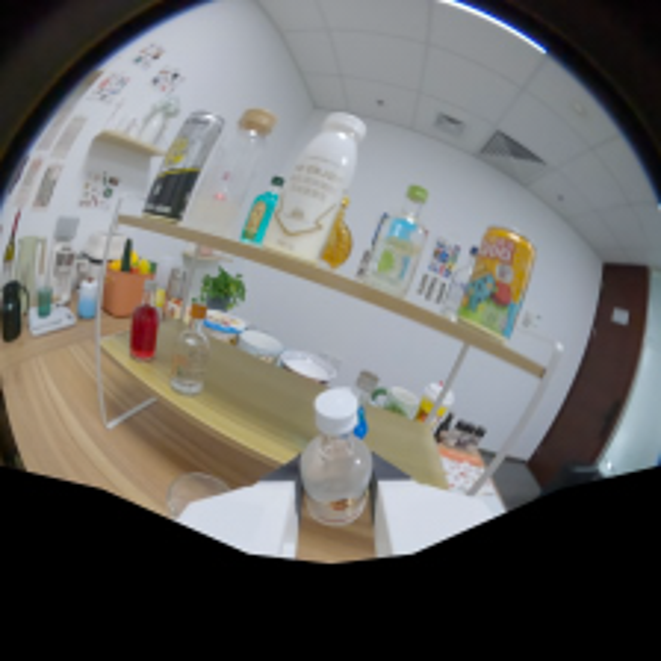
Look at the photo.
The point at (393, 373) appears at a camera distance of 206.4 centimetres.
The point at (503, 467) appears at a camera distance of 184.7 centimetres.
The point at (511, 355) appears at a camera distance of 16.0 centimetres.
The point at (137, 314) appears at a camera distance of 23.9 centimetres.
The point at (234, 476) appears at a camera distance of 33.3 centimetres.
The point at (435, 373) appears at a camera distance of 200.7 centimetres.
